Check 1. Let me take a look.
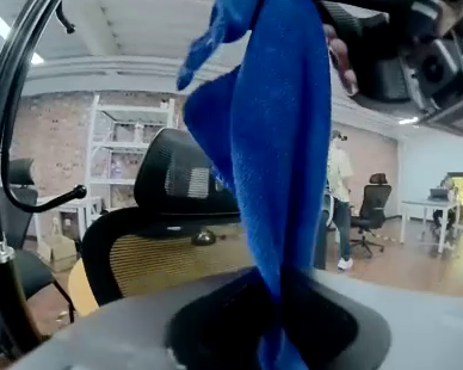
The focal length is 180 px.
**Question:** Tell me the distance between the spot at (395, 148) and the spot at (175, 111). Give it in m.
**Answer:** 5.36 metres

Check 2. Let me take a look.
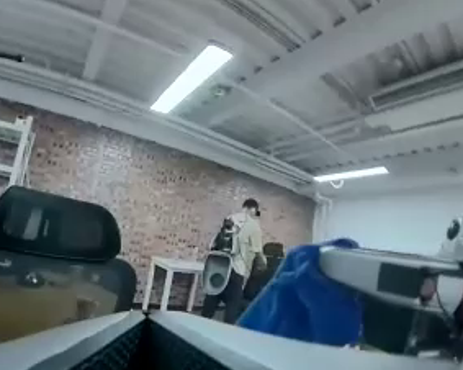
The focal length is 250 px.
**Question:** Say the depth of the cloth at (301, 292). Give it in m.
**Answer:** 0.20 metres

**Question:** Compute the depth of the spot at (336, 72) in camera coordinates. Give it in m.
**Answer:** 2.55 metres

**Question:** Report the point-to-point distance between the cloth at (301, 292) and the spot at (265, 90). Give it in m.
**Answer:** 2.71 metres

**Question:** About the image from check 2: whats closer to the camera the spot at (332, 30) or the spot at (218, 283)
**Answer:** the spot at (332, 30)

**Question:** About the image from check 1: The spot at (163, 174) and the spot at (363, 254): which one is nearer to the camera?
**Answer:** the spot at (163, 174)

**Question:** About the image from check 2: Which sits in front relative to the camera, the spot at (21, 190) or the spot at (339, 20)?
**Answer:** the spot at (21, 190)

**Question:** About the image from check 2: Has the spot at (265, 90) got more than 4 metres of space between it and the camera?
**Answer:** no

